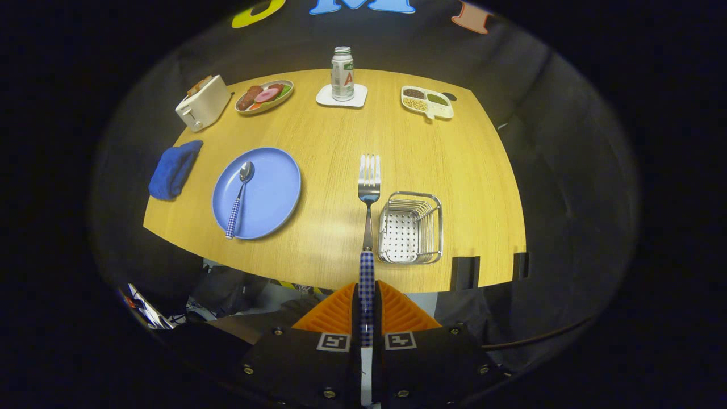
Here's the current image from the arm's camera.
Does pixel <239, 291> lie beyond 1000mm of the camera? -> no
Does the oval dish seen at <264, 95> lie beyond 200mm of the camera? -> yes
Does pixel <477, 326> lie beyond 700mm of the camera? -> yes
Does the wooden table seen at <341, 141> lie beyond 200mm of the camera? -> yes
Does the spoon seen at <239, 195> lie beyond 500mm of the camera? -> no
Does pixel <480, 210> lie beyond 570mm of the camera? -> no
